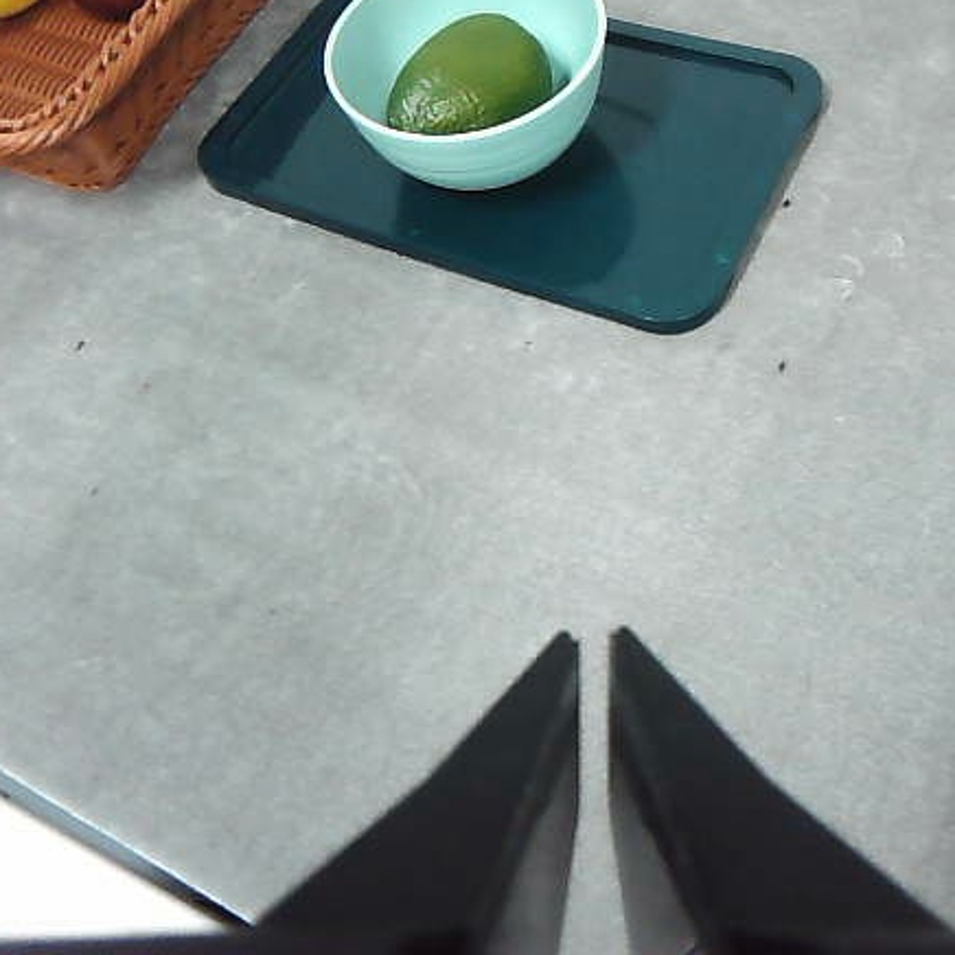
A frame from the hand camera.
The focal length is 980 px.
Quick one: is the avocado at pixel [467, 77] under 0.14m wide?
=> Yes.
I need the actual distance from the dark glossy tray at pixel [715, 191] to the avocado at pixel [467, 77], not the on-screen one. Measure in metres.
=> Around 0.116m.
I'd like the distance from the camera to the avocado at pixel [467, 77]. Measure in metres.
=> Around 0.415m.
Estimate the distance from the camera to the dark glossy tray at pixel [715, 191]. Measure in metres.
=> Around 0.432m.
